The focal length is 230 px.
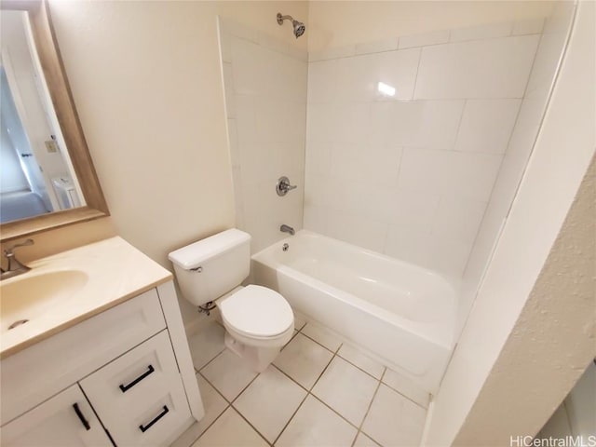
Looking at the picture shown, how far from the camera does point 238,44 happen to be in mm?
1292

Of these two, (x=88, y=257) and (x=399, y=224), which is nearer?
(x=88, y=257)

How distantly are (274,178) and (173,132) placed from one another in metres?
0.76

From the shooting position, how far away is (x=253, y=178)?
5.27ft

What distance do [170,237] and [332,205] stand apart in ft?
4.19

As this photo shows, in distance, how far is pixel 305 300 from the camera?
1.59 m

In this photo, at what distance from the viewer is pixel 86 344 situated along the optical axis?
0.67m

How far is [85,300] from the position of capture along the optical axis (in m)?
0.68

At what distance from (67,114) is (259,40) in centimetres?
107

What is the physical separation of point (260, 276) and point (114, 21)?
155 cm

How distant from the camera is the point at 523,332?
0.37 m

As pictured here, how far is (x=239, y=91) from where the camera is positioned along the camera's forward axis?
1364 millimetres

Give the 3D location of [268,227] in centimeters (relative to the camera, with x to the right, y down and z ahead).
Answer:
(-24, 3, 187)

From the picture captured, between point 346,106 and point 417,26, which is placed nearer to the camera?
point 417,26

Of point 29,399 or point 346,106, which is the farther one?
point 346,106

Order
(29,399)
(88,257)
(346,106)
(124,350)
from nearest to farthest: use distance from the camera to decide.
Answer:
(29,399)
(124,350)
(88,257)
(346,106)

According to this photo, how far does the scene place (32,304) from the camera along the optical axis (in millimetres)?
791

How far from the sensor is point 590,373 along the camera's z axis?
1.27 ft

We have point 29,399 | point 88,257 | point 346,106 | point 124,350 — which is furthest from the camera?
point 346,106

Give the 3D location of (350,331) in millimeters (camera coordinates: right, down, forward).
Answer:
(324, 667, 1433)

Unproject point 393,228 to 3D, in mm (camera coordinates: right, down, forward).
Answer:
(733, 39, 1787)

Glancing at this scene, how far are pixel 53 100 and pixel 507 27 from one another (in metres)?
2.00

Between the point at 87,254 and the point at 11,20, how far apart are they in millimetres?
796
